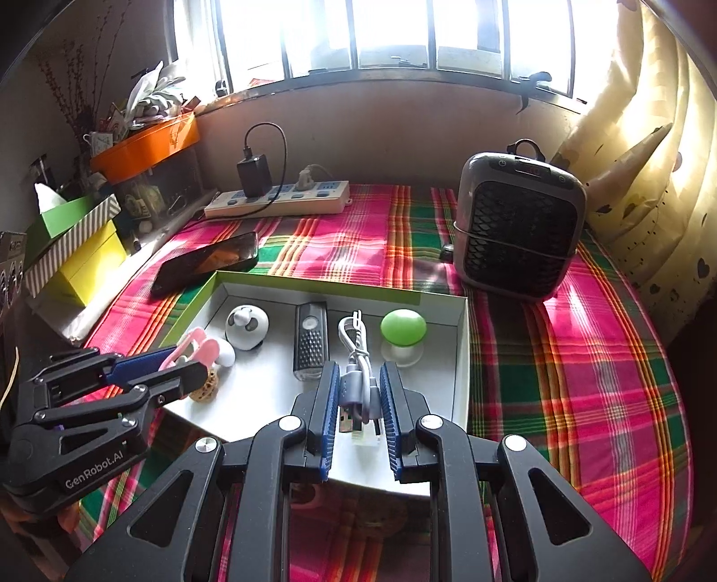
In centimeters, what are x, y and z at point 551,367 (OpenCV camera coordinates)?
(16.5, 5.7, 18.6)

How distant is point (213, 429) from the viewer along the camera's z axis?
6.83 inches

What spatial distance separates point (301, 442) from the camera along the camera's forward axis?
0.073 m

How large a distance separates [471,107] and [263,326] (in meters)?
0.475

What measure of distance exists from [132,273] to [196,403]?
32.7 cm

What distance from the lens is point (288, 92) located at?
1.342 ft

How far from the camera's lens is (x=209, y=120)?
45.7cm

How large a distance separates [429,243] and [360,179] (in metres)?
0.258

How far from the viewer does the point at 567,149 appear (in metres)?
0.307

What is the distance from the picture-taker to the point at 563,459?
0.431ft

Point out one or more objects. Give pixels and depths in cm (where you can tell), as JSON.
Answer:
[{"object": "small heater", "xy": [516, 228], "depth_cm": 19.4}, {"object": "brown walnut-like ball", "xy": [204, 390]}, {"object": "bundled white USB cable", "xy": [356, 358]}]

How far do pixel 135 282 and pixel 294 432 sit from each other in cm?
41.6

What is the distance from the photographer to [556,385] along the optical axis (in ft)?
0.572

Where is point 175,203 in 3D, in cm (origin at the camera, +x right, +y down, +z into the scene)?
(-39.5, -21.1, 48.1)

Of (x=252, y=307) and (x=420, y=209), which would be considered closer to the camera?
(x=252, y=307)

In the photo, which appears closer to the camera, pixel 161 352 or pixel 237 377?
pixel 161 352

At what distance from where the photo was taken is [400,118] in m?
0.410

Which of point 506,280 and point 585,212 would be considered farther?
point 506,280
